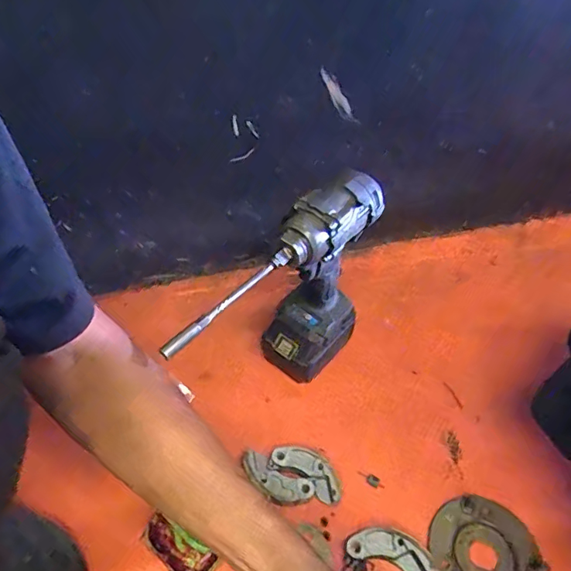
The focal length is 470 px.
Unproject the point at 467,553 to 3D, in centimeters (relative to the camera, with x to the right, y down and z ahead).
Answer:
(18.4, 27.0, 47.5)

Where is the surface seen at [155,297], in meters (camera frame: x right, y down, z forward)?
(-0.195, 0.018, 0.704)

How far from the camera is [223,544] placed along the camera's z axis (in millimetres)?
332

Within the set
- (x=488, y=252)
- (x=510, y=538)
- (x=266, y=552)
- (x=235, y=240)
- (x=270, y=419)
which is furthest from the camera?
(x=488, y=252)

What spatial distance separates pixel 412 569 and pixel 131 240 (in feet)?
1.646

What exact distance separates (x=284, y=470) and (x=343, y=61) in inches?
17.48

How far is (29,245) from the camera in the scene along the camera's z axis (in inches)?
10.55

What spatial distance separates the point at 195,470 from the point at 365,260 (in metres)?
0.470

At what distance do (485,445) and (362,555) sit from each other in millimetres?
203

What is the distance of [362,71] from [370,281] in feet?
1.029

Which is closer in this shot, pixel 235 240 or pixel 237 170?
pixel 237 170

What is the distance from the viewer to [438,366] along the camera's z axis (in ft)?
2.068

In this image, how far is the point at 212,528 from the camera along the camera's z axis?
1.095 feet

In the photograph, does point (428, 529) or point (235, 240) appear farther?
point (235, 240)

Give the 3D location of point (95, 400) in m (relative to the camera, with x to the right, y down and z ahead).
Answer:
(-0.142, 0.086, 0.352)

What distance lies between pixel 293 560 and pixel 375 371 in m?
0.338

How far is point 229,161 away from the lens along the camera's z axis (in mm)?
578

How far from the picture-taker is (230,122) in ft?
1.758

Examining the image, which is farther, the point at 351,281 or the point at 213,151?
the point at 351,281

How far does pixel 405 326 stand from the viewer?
67.3 cm

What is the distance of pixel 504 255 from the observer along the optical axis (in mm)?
767

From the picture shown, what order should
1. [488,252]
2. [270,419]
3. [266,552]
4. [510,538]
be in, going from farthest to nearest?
1. [488,252]
2. [270,419]
3. [510,538]
4. [266,552]

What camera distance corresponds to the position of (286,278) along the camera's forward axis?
72.4cm
